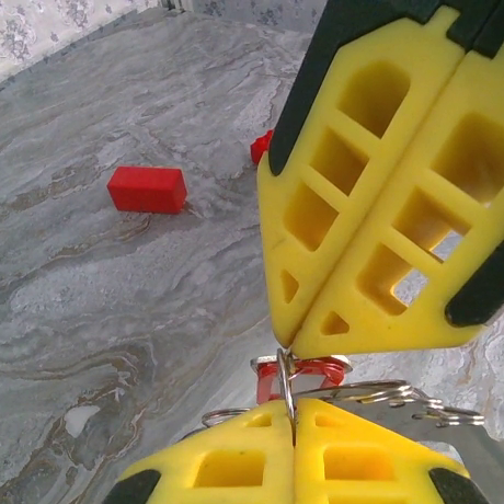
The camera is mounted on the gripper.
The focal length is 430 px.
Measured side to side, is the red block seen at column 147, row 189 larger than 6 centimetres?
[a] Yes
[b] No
[b]
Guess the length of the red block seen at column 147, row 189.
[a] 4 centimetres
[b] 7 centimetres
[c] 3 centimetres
[b]
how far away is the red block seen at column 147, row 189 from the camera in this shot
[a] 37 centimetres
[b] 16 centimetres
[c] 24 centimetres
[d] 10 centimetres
[a]
